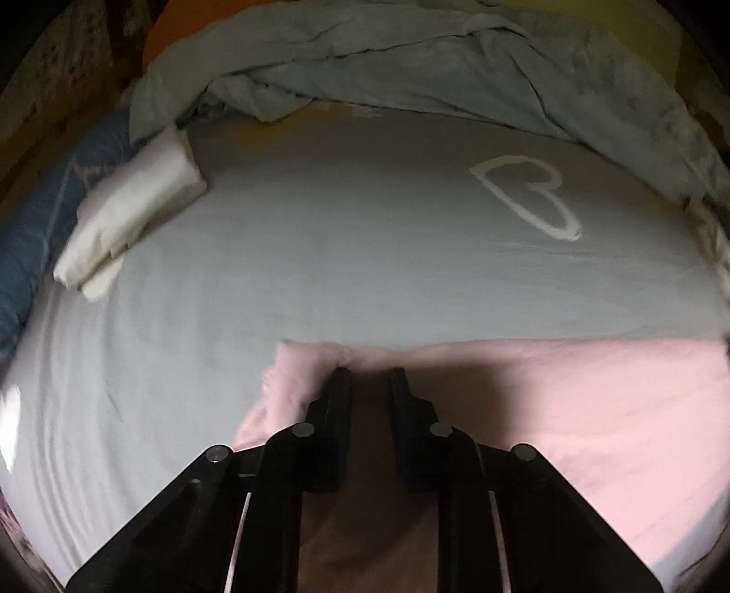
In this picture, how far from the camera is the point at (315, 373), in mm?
About 117 mm
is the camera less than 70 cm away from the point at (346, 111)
Yes
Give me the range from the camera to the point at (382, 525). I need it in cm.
About 8.8 cm
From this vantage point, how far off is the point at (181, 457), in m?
About 0.104 m
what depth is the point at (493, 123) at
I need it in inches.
About 11.4 in
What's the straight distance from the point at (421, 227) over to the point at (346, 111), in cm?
About 24.2 cm
